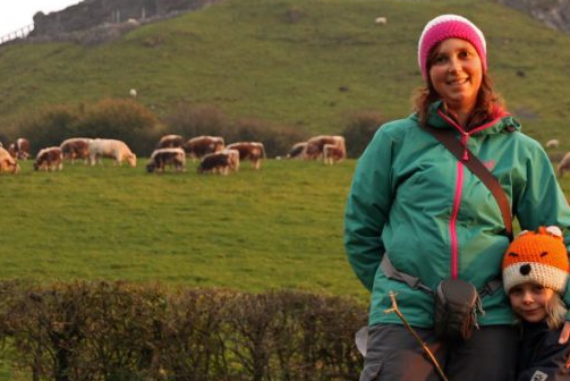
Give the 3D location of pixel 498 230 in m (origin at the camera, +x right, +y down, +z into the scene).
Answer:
(0.89, 0.17, 4.17)

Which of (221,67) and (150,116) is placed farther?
(221,67)

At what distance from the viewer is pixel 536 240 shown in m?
3.98

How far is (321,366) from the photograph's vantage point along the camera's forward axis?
9.91 metres

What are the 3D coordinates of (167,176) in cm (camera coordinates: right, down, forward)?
(-392, -48, 3368)

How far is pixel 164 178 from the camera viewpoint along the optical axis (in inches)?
1308

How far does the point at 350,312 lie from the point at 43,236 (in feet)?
53.0

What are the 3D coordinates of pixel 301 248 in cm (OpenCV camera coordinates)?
(42, 141, 2437)

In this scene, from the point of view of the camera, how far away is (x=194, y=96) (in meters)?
68.5

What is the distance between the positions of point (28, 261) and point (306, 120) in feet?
131

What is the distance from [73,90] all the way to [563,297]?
71.2m

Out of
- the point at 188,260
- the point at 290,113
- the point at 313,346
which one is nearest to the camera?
the point at 313,346

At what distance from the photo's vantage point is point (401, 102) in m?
64.5

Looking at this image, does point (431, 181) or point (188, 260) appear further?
point (188, 260)

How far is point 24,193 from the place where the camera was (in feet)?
97.9

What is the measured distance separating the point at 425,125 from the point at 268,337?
5.81 m

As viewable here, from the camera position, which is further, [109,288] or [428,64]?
[109,288]

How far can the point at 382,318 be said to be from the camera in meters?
4.13

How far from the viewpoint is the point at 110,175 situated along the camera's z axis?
111ft

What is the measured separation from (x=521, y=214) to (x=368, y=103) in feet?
201

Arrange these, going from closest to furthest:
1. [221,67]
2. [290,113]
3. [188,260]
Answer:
1. [188,260]
2. [290,113]
3. [221,67]

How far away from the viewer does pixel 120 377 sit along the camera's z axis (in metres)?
10.1

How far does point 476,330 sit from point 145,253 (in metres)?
19.6
